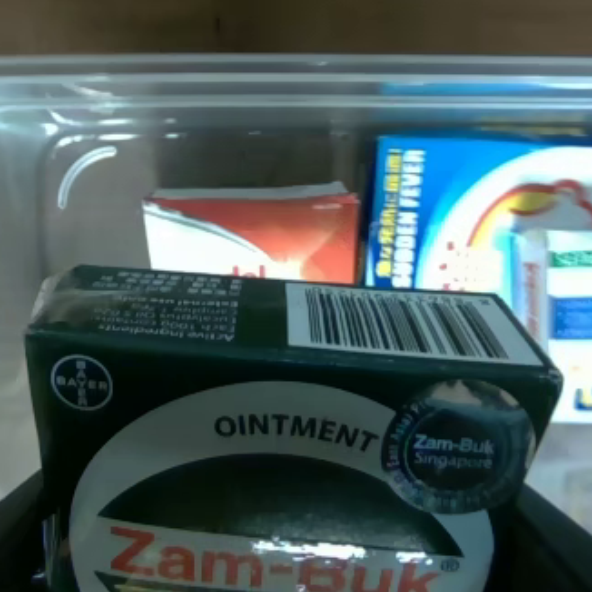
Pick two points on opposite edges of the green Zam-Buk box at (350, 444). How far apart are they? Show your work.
True size ≈ 5.9 cm
Endpoints: (40, 437), (534, 449)
Size in the image = √((534 - 40)² + (449 - 437)²) = 494 px
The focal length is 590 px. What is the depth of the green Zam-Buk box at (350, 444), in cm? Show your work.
Distance = focal length · true size / size in the image = 590 · 5.9 / 494 = 7.0 cm
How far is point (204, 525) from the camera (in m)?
0.074
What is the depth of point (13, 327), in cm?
23.4
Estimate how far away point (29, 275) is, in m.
0.230
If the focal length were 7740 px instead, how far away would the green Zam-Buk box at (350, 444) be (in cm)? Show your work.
Distance = focal length · true size / size in the image = 7740 · 5.9 / 494 = 92.4 cm
